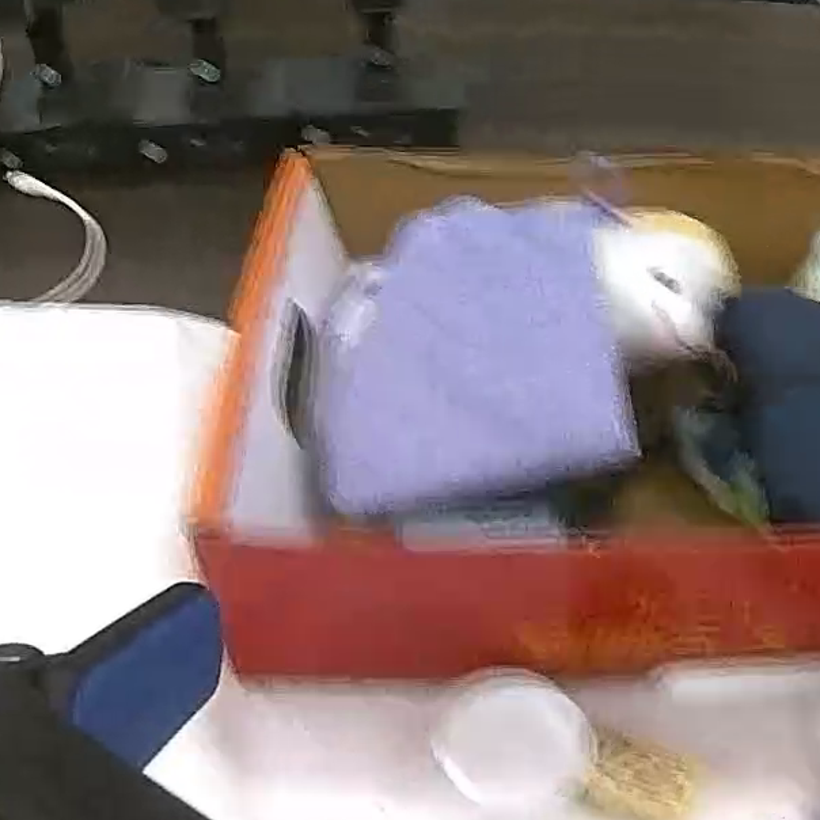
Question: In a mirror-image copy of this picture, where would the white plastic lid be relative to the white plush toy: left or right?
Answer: Right

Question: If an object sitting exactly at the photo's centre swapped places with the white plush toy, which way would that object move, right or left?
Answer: Right

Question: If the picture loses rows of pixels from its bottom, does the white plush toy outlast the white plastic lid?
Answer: Yes

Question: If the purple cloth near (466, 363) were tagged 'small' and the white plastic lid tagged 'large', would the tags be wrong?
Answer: Yes

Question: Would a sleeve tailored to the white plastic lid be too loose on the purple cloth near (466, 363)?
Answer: No

